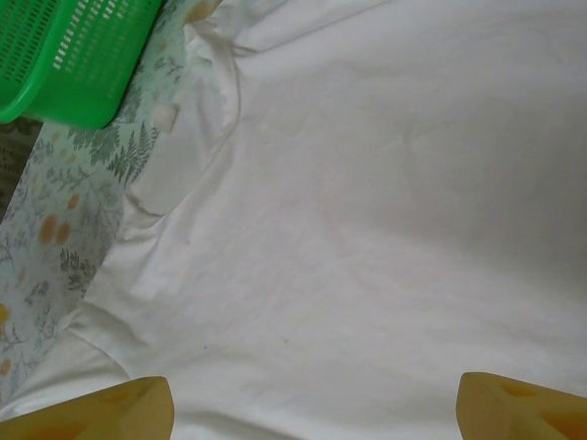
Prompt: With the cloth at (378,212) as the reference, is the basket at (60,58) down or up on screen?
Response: up

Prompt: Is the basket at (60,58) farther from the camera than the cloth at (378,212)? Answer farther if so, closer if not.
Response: farther

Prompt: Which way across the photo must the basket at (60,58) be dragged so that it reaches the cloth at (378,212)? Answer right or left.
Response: right

